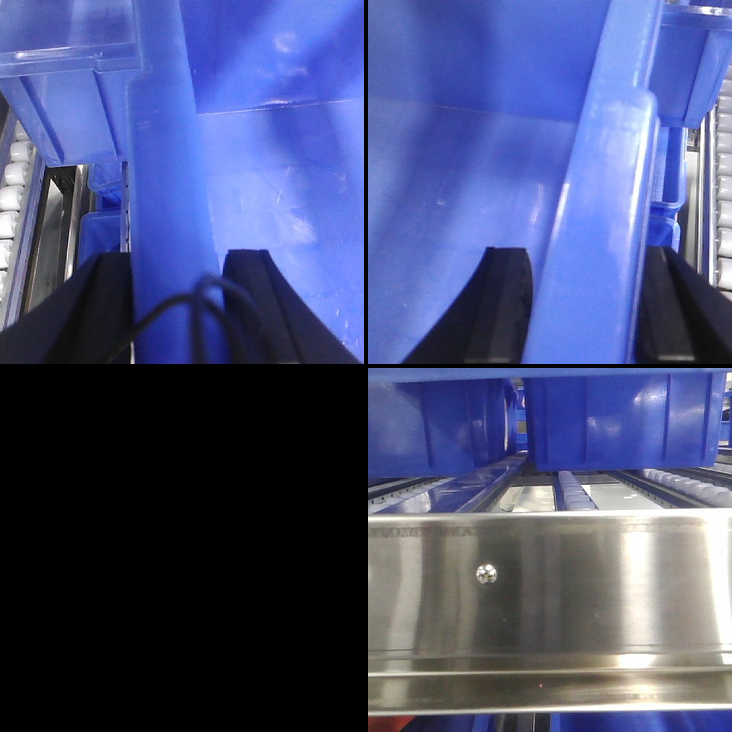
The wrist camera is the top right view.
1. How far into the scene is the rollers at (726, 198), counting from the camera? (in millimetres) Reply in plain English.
Looking through the camera, the rollers at (726, 198) is about 451 millimetres away.
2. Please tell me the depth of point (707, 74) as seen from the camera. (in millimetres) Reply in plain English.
Seen from the camera, point (707, 74) lies at a depth of 386 millimetres.
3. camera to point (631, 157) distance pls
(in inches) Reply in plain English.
Point (631, 157) lies at roughly 4.4 inches from the camera.
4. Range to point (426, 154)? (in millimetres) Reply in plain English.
Seen from the camera, point (426, 154) lies at a depth of 308 millimetres.
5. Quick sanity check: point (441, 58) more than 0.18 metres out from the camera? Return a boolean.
true
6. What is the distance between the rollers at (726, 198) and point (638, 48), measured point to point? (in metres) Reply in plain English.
As the crow flies, the rollers at (726, 198) to point (638, 48) is 0.366 metres.
